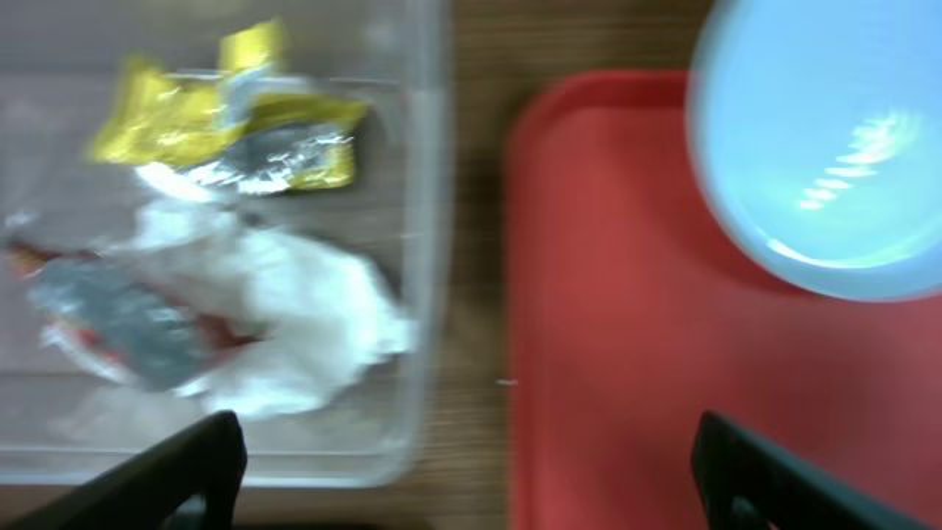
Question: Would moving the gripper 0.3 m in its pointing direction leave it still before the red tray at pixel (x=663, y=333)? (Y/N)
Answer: N.

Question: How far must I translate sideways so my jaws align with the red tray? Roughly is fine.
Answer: Right: 0.10 m.

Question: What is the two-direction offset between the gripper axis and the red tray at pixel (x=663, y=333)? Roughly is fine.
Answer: Right: 0.10 m, down: 0.07 m.

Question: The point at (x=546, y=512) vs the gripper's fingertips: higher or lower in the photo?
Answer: Lower.

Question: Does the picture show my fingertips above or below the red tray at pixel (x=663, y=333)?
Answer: Below.

